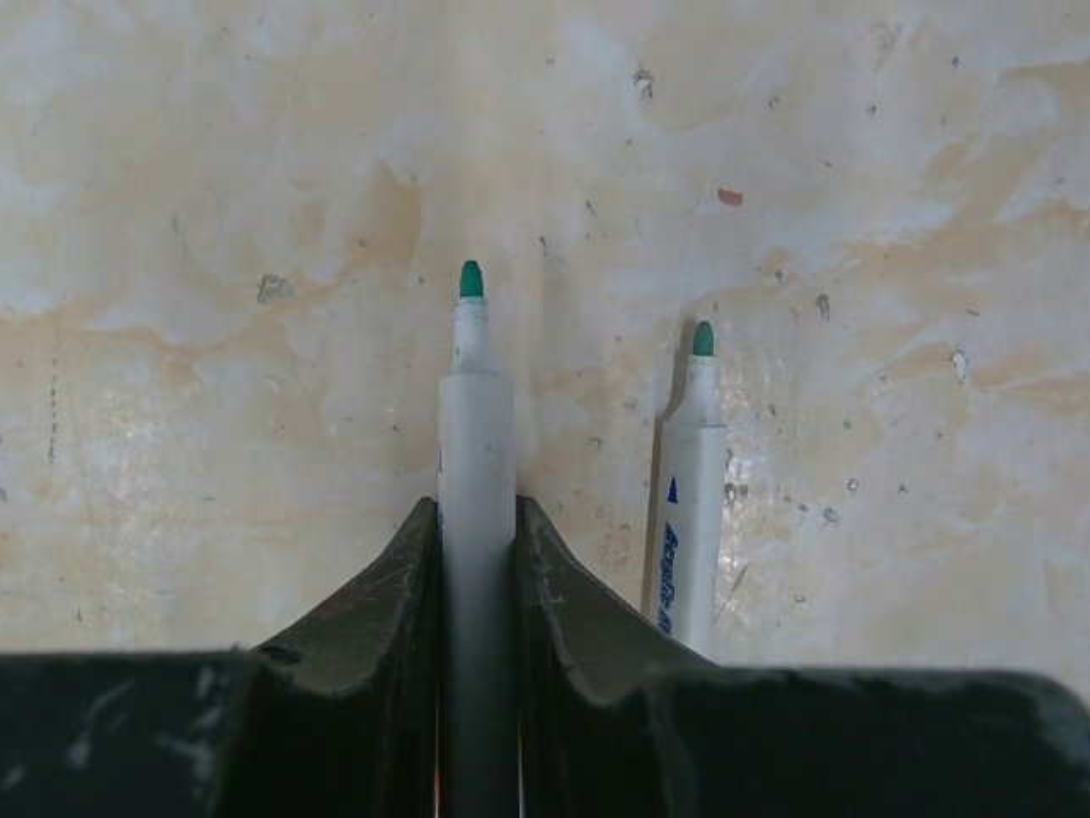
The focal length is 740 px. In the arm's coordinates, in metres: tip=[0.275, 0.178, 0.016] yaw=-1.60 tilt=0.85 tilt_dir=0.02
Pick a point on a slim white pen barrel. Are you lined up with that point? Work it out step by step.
Slim white pen barrel: at (474, 396)
Spot straight below the gripper: (483, 515)
Error right in the picture ≈ 0.000 m
Error up in the picture ≈ 0.024 m
Picture right, in the arm's axes = (cos(yaw), sin(yaw)) = (cos(-1.60), sin(-1.60)) = (-0.029, -1.000)
Picture up, in the arm's axes = (-sin(yaw), cos(yaw)) = (1.000, -0.029)
Move = error right * picture right + error up * picture up = 0.000 * (-0.029, -1.000) + 0.024 * (1.000, -0.029) = (0.024, -0.001) m
Target = tip + move = (0.275, 0.178) + (0.024, -0.001) = (0.299, 0.177) m
Distance to move = sqrt(0.024^2 + (-0.001)^2) = 0.024 m
Lined up (within 0.02 m)? 0.024 >= 0.02, so no
